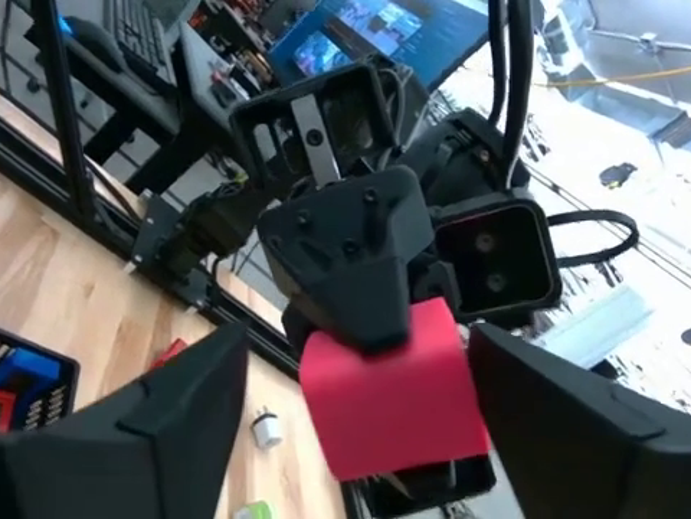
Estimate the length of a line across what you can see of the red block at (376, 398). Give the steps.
Real size: about 3.5 cm
Endpoints: (312, 415), (469, 374)
Apparent size = sqrt((469 - 312)^2 + (415 - 374)^2) = 162 px
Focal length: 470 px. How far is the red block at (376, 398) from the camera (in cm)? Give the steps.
Distance from the camera = focal length * real size / apparent size = 470 * 3.5 / 162 = 10.2 cm
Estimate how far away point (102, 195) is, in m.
0.678
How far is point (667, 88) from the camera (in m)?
3.438
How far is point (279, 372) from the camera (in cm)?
77.9
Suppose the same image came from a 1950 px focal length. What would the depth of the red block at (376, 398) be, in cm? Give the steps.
Distance from the camera = focal length * real size / apparent size = 1950 * 3.5 / 162 = 42.1 cm
